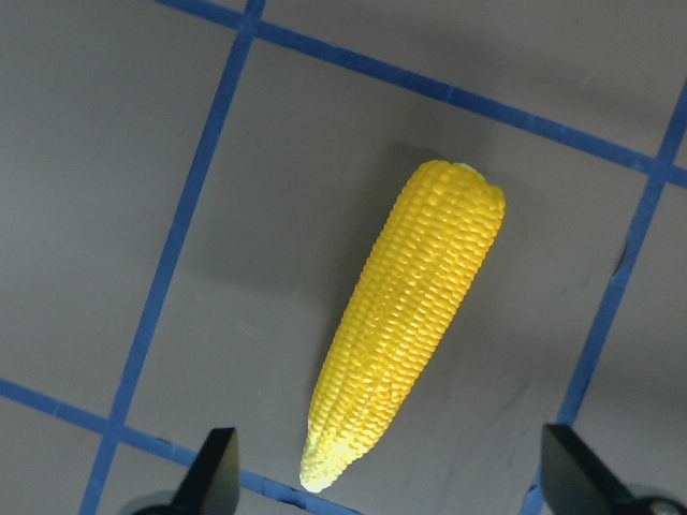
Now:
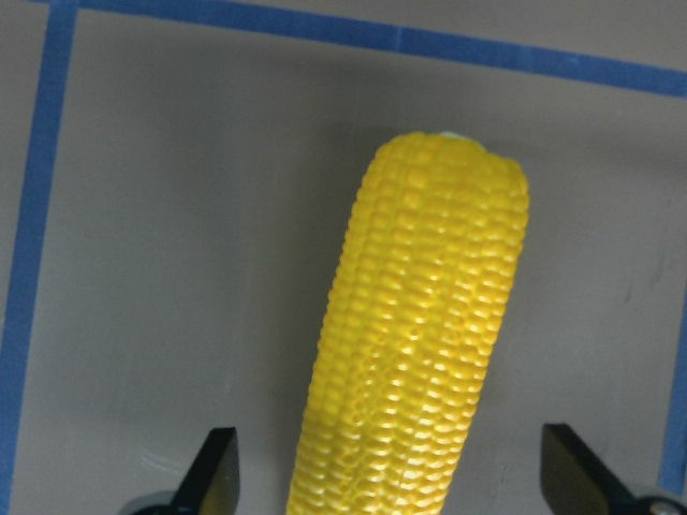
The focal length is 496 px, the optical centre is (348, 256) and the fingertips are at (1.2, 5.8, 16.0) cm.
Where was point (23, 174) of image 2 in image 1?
[200, 135]
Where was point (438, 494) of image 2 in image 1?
[412, 371]
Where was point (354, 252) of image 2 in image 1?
[393, 223]
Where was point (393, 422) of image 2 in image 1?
[395, 321]
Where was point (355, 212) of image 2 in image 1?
[399, 200]
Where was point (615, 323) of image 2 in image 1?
[551, 306]
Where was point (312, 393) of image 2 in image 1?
[353, 300]
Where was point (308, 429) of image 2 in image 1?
[346, 319]
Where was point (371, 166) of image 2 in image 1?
[414, 175]
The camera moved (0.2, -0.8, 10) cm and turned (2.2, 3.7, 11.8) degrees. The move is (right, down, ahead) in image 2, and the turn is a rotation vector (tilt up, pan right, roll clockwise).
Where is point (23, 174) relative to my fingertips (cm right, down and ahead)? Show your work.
Same point in image 1: (200, 135)
Lens distortion: small
Without the rotation = (200, 135) rotated by (-2.2, -3.7, -11.8) degrees = (146, 189)
Disparity in x = 146 - 23 = 123 px
Pixels from centre = 146 - 348 = -202 px
Depth = (focal length × move right - pixels from centre × move ahead) / disparity = (496 × 0.2 - (-202) × 10) / 123 = (99.2 - (-2020)) / 123 = 2119.2 / 123 = 17.2 cm
Right of the camera = (x - centre x) × depth / focal length = (23 - 348) × 17.2 / 496 = -11.3 cm
Down from the camera = (y - centre y) × depth / focal length = (174 - 256) × 17.2 / 496 = -2.8 cm
Offset = (right, down, depth) - fingertips = (-11.3, -2.8, 17.2) - (1.2, 5.8, 16.0) = (-12.5, -8.6, 1.2) cm
Would the fingertips close on that exact spot? no
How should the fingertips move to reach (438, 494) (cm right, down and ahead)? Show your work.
Same point in image 1: (412, 371)
Lens distortion: small
Without the rotation = (412, 371) rotated by (-2.2, -3.7, -11.8) degrees = (404, 378)
Disparity in y = 378 - 494 = -116 px
Pixels from centre = 378 - 256 = 122 px
Depth = (focal length × move down - pixels from centre × move ahead) / disparity = (496 × (-0.8) - 122 × 10) / (-116) = (-396.8 - 1220) / (-116) = -1616.8 / (-116) = 13.9 cm
Right of the camera = (x - centre x) × depth / focal length = (438 - 348) × 13.9 / 496 = 2.5 cm
Down from the camera = (y - centre y) × depth / focal length = (494 - 256) × 13.9 / 496 = 6.7 cm
Offset = (right, down, depth) - fingertips = (2.5, 6.7, 13.9) - (1.2, 5.8, 16.0) = (1.3, 0.9, -2.1) cm
Would the fingertips close on that exact spot? yes
